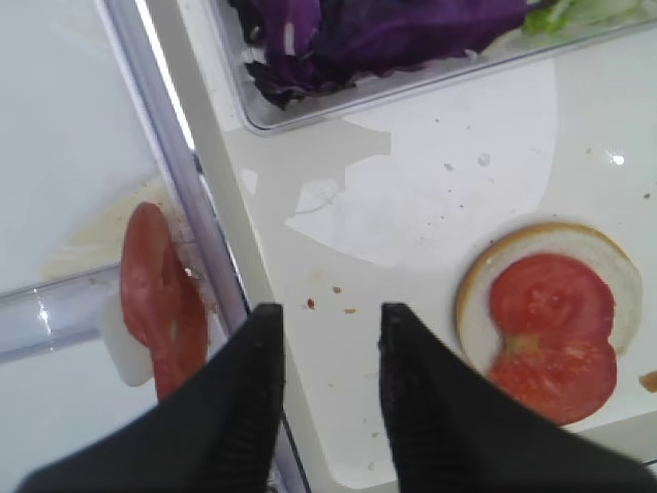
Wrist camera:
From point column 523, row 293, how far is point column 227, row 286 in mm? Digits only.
143
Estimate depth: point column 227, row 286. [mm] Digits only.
251
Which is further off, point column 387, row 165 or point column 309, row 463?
point column 309, row 463
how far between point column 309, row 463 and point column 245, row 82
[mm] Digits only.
205
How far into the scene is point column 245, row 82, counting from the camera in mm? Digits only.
222
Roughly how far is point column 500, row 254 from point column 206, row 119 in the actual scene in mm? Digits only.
154
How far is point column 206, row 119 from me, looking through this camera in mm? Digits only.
226
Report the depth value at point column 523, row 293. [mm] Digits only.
246
